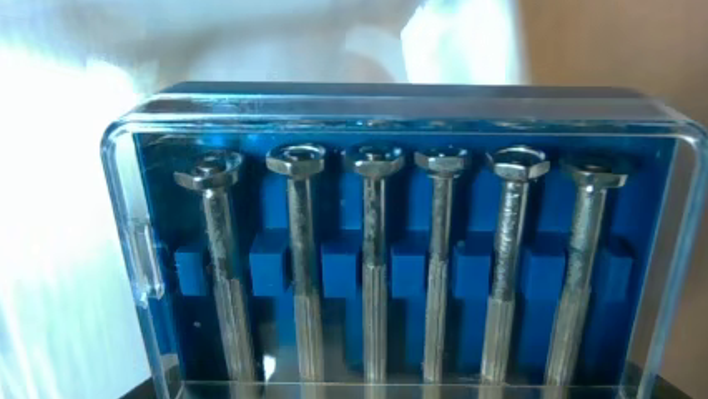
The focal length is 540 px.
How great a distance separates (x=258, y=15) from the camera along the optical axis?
26.2 cm

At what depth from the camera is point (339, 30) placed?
0.868 feet

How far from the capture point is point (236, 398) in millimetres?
74

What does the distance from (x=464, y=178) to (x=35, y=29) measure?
26.5 cm

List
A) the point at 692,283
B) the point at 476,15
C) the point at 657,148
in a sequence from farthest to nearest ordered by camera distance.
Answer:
1. the point at 692,283
2. the point at 476,15
3. the point at 657,148

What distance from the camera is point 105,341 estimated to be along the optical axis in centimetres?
28.0

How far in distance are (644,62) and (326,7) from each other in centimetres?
16.6

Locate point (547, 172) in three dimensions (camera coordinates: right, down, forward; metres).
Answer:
(0.022, -0.003, 0.061)

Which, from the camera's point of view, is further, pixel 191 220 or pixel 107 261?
pixel 107 261

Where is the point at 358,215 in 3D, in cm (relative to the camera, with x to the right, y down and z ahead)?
(0.1, 0.2, 6.5)

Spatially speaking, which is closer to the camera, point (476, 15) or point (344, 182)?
point (344, 182)

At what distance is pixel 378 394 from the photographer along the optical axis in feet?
0.238

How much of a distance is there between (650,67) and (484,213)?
261 mm

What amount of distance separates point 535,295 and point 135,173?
5.0 cm

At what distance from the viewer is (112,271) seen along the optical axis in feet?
0.904

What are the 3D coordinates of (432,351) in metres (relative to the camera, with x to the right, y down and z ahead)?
(0.010, 0.020, 0.069)

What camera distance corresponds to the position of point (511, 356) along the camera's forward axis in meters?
0.070

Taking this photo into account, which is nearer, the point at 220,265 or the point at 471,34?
the point at 220,265

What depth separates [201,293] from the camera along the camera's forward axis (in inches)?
2.68

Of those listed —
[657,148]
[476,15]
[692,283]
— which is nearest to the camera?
[657,148]

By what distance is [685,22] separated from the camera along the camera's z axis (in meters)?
0.269

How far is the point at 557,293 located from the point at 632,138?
0.80 inches
